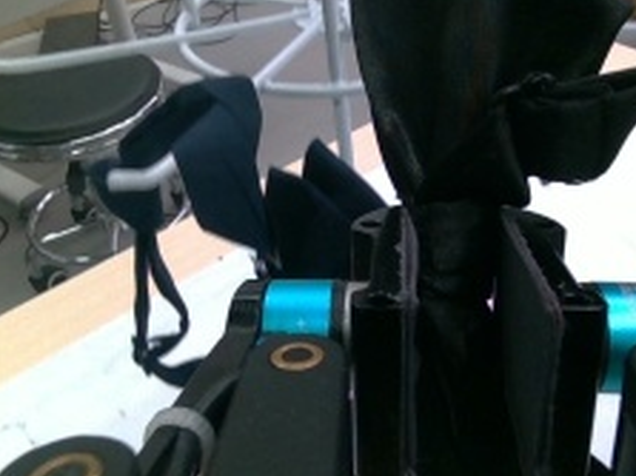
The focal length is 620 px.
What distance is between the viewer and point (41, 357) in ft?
1.300

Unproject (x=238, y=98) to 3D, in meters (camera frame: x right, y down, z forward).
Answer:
(-0.019, -0.034, 0.153)

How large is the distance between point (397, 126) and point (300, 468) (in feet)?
0.180

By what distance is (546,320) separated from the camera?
0.237 ft

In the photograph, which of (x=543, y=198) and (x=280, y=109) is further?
(x=280, y=109)

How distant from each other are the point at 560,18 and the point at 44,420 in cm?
33.3

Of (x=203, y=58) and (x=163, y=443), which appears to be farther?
(x=203, y=58)

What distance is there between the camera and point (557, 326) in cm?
7.0

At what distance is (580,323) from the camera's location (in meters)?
0.070

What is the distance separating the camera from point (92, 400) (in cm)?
34.6

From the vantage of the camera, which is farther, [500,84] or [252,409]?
[500,84]

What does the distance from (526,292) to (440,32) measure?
40mm

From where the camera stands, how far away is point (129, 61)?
45.47 inches

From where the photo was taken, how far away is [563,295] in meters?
0.073

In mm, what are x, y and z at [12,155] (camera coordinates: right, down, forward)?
(-474, -131, 1034)

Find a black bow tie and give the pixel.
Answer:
(460, 104)

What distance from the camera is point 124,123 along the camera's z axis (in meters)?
1.046

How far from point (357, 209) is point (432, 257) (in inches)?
2.64
